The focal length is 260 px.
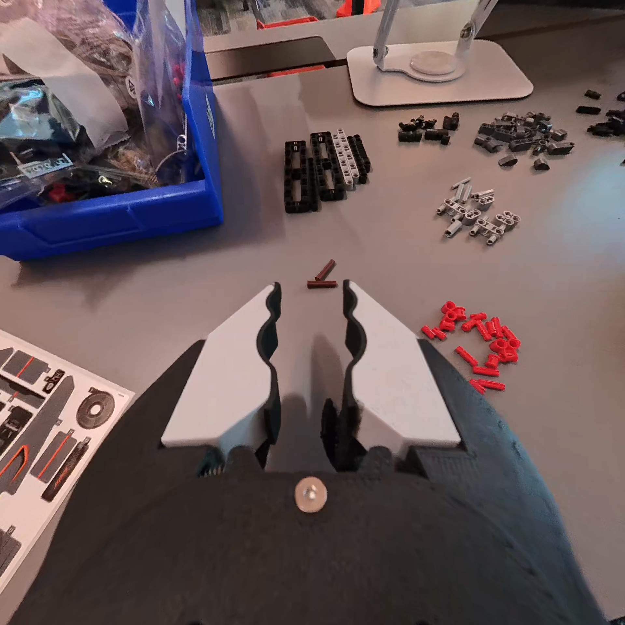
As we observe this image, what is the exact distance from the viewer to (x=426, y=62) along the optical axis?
0.354 metres

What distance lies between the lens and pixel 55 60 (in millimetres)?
182

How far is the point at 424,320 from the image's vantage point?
0.197m

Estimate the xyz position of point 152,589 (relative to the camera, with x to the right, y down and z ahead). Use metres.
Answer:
(-0.024, 0.041, 0.039)

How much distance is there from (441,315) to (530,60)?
0.452m

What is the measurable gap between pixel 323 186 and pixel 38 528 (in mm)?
316

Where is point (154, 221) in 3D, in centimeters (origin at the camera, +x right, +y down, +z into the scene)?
(-12.6, -7.2, 20.9)

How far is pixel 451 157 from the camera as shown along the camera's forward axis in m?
0.282

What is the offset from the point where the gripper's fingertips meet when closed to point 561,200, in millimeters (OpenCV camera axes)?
(234, -91, 96)

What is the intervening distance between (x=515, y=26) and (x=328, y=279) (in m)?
0.577

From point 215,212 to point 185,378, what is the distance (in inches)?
6.85

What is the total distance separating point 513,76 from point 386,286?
1.249 ft

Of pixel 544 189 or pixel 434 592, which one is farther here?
pixel 544 189

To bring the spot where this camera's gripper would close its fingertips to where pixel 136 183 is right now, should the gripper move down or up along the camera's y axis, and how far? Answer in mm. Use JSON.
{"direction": "up", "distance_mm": 102}

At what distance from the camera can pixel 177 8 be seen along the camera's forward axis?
0.192 metres

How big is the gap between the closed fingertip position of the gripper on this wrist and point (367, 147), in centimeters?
23.2

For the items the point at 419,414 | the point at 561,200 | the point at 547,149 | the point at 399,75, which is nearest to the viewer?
the point at 419,414

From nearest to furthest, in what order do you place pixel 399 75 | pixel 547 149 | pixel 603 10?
1. pixel 547 149
2. pixel 399 75
3. pixel 603 10

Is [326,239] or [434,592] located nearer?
[434,592]

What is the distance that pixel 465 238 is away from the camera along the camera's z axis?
231 millimetres

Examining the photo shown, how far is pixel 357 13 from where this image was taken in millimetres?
1489

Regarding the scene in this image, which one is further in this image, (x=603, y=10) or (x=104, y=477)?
(x=603, y=10)

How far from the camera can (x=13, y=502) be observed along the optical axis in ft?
0.503

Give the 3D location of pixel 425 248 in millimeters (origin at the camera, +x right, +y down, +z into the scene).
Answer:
(99, -56, 228)

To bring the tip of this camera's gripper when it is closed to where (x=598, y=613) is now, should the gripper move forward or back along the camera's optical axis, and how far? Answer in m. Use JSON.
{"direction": "back", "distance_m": 0.112}

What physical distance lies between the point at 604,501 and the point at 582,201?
0.817 feet

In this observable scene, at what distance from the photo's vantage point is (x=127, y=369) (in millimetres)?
188
